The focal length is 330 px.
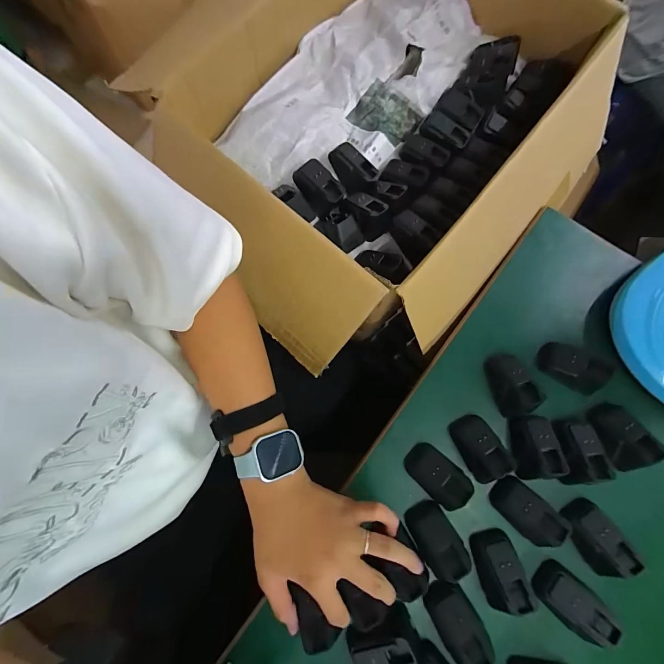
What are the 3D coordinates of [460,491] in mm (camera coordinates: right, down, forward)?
(132, 164, 344)

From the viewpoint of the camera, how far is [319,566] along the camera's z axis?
0.297 metres

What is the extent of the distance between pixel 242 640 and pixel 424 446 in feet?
0.945

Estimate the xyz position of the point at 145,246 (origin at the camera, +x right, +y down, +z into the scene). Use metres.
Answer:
(-0.126, -0.058, 0.226)

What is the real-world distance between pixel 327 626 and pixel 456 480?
185mm

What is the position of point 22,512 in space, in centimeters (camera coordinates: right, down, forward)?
(-20.7, 12.1, 22.3)

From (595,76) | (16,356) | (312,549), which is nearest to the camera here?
(16,356)

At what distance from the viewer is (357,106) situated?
52.0 centimetres

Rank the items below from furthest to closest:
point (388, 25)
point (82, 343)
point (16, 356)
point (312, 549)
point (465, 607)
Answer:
point (388, 25)
point (465, 607)
point (312, 549)
point (82, 343)
point (16, 356)

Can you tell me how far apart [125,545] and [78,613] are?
6.7 centimetres

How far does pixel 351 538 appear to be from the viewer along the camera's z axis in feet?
1.048

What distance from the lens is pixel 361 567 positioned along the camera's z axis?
31.2cm

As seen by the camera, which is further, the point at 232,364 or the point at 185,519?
the point at 185,519

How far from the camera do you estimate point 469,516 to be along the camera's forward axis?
37.6 cm

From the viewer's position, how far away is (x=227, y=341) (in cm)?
35.1

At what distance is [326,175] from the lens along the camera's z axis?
0.430m

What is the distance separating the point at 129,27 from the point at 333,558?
1.564m

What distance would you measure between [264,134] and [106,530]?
1.702ft

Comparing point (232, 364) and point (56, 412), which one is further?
point (232, 364)

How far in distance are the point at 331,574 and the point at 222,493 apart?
9.81 inches

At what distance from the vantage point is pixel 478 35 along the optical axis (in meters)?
0.554

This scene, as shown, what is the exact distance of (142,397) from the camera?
10.39 inches

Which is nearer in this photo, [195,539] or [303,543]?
[303,543]
